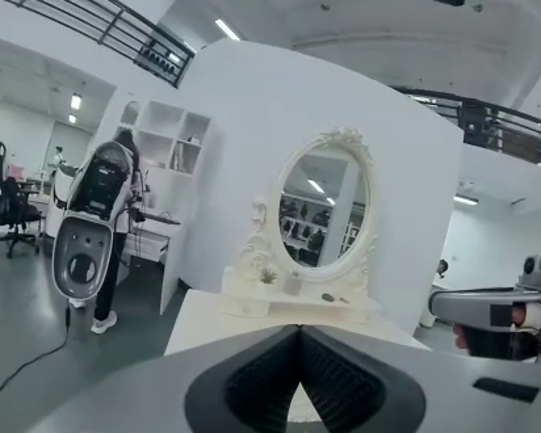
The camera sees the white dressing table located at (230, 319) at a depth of 2.1 ft.
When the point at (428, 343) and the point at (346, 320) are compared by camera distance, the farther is the point at (428, 343).
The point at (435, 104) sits 8.1 ft from the camera.
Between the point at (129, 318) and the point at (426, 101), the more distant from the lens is the point at (426, 101).
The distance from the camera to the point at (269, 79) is 6.2 ft.
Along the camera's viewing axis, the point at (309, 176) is 2.7 ft out.
